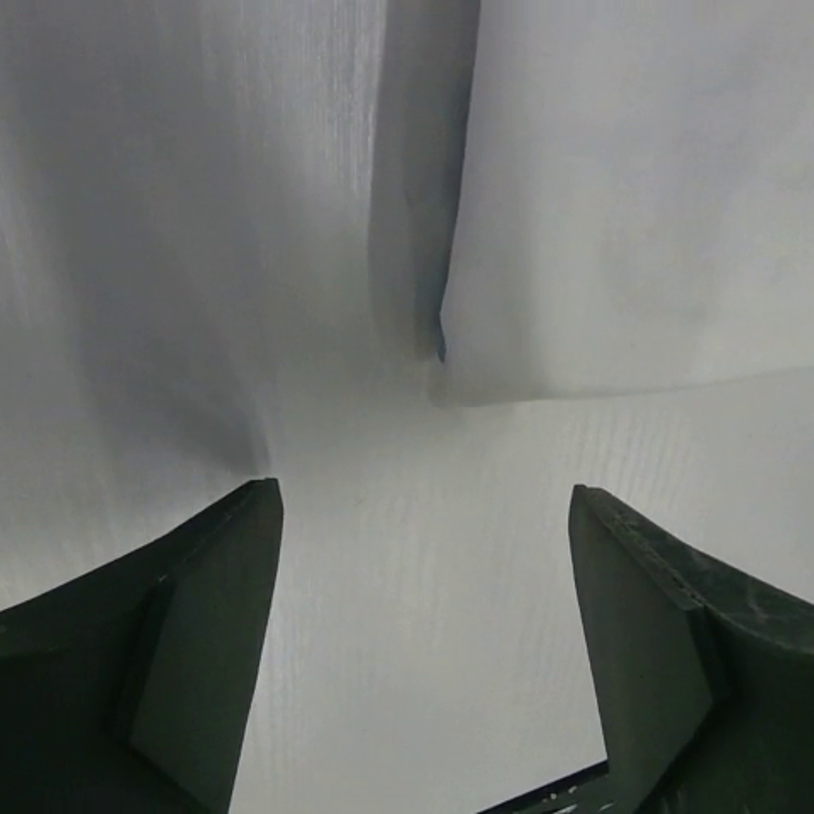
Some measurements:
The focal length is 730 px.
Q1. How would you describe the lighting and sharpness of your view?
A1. The view is dim and rather soft, with muted greyish tones and soft shadows.

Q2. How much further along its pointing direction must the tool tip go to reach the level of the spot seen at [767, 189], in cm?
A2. 4.8 centimetres.

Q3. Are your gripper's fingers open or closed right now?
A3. Open

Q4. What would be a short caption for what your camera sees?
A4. Gripper over white cloth on pale surface

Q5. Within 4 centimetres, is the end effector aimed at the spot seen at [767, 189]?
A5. No.

